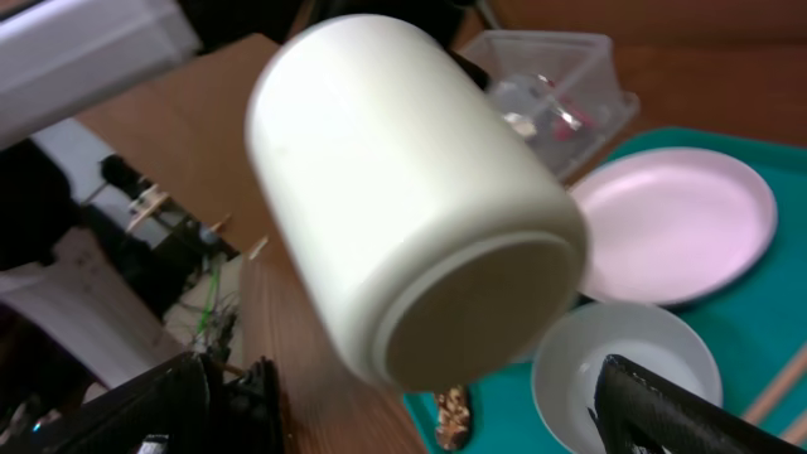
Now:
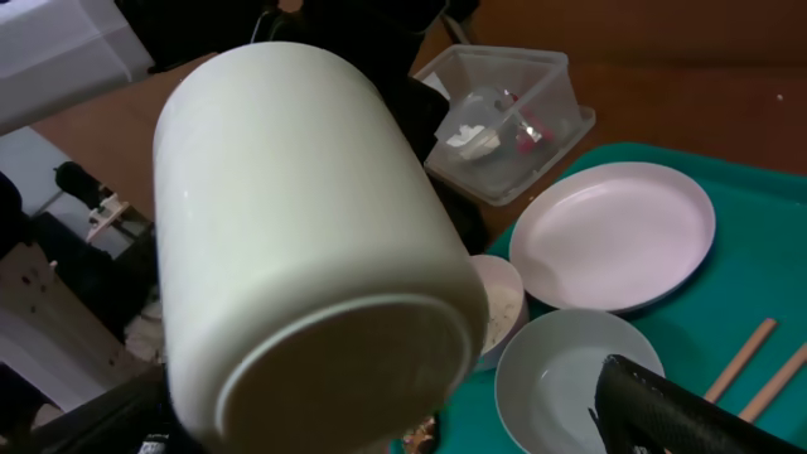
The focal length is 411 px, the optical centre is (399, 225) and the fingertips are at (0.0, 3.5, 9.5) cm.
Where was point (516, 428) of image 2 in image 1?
[554, 421]
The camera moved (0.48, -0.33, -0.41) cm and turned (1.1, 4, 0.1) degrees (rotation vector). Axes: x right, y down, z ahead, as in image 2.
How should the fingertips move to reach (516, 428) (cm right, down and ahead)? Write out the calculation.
Same point in image 1: (554, 421)
Lens distortion: small
With the camera's turn undone = (554, 421) rotated by (-1.1, -4, -0.1) degrees = (524, 426)
Shift in x = 524 - 516 = 8 px, too small to triangulate
Depth by eye ≈ 30.5 cm
Right of the camera = (x - centre x) · depth / focal length = (516 - 399) · 30.5 / 411 = 8.7 cm
Down from the camera = (y - centre y) · depth / focal length = (428 - 225) · 30.5 / 411 = 15.1 cm
Offset = (right, down, depth) - fingertips = (8.7, 15.1, 30.5) - (0.0, 3.5, 9.5) = (8.7, 11.6, 21.0) cm
Between the fingers? no
